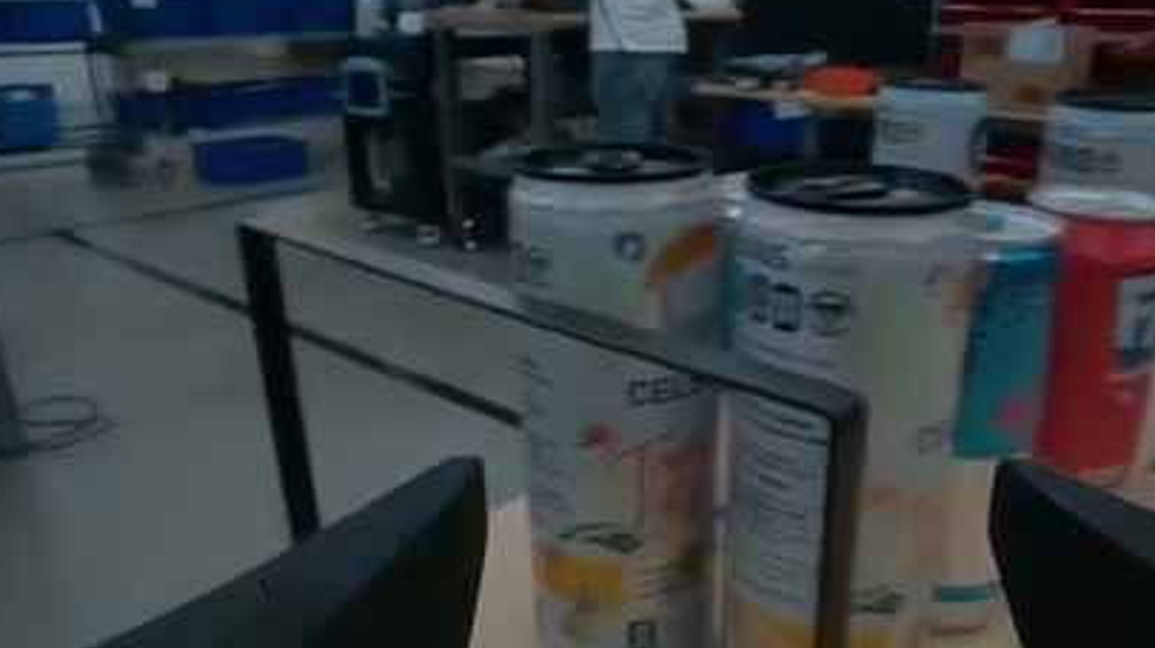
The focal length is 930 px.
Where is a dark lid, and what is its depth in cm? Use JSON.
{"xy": [834, 186], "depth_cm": 22.0}
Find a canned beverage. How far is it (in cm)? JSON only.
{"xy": [614, 201], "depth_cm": 22.2}
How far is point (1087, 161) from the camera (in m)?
0.41
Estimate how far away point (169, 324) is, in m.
2.98
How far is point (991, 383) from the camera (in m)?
0.27
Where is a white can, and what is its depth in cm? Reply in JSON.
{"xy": [1113, 129], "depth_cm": 40.1}
